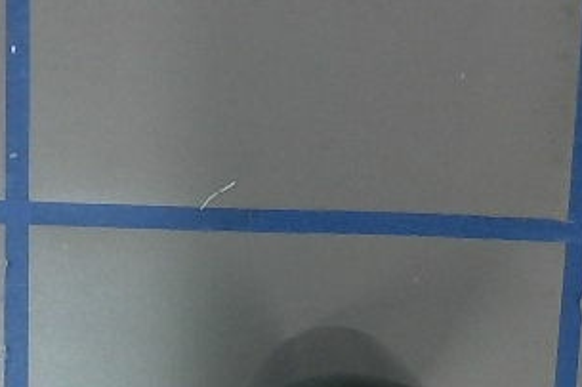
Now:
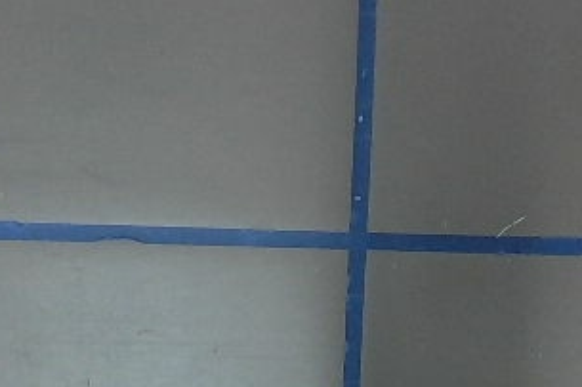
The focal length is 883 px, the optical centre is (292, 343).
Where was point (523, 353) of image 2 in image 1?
[241, 361]
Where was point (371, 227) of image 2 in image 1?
[34, 196]
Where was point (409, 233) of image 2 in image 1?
[84, 202]
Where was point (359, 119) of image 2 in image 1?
[11, 50]
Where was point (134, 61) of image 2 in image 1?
out of view
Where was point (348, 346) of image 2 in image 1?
[9, 351]
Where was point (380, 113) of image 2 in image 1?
[39, 42]
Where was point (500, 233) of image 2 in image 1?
[205, 203]
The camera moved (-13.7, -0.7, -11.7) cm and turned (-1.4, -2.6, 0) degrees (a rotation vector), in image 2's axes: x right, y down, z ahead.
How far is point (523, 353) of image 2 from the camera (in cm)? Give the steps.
Same point in image 1: (241, 361)
Lens distortion: small
Corrected for the turn = (241, 361) rotated by (1.4, 2.6, 0) degrees = (281, 339)
Disparity in x = 281 - 523 = -242 px
Pixels from centre = 281 - 292 = -11 px
Depth = (focal length × move right - pixels from centre × move ahead) / disparity = (883 × (-13.7) - (-11) × (-11.7)) / (-242) = (-12097.1 - 128.7) / (-242) = -12225.8 / (-242) = 50.5 cm
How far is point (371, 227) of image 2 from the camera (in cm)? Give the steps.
Same point in image 1: (34, 196)
Lens distortion: small
Corrected for the turn = (34, 196) rotated by (1.4, 2.6, 0) degrees = (76, 176)
Disparity in x = 76 - 371 = -295 px
Pixels from centre = 76 - 292 = -216 px
Depth = (focal length × move right - pixels from centre × move ahead) / disparity = (883 × (-13.7) - (-216) × (-11.7)) / (-295) = (-12097.1 - 2527.2) / (-295) = -14624.3 / (-295) = 49.6 cm
